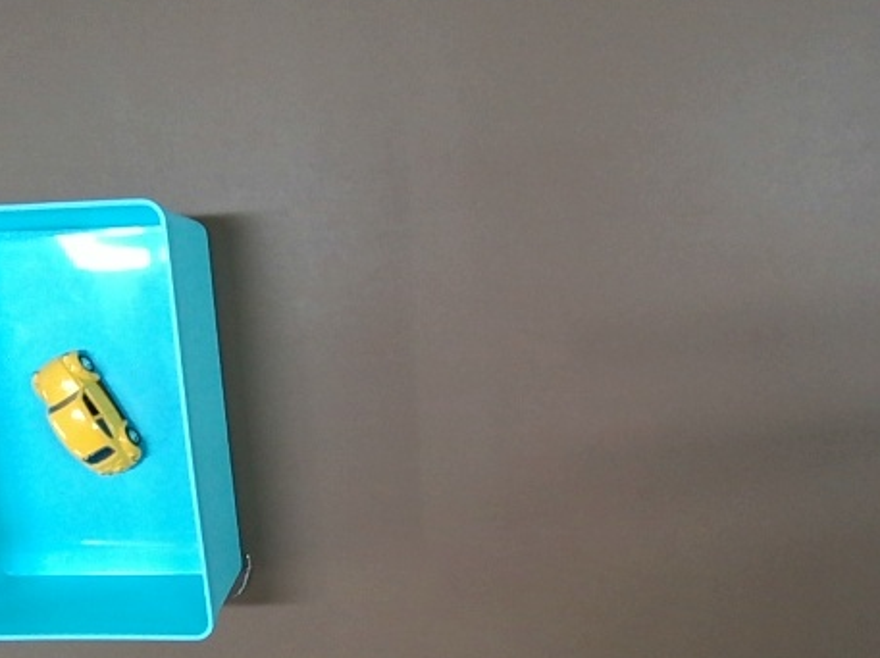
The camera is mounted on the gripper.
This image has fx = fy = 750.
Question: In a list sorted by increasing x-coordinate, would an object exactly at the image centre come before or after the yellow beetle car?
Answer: after

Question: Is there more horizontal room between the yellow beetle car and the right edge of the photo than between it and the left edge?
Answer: yes

